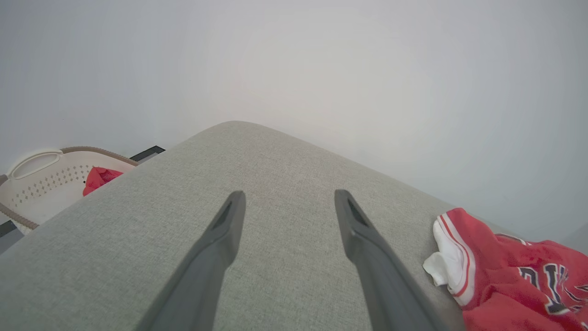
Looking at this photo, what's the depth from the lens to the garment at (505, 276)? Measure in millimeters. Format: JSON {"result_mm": 213}
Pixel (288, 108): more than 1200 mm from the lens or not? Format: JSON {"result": false}
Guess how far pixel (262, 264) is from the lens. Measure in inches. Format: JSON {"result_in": 8.8}
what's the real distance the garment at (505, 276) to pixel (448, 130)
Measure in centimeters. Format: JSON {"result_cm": 42.8}
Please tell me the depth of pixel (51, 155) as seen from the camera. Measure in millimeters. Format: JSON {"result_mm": 535}
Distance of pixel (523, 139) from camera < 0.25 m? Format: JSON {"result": false}
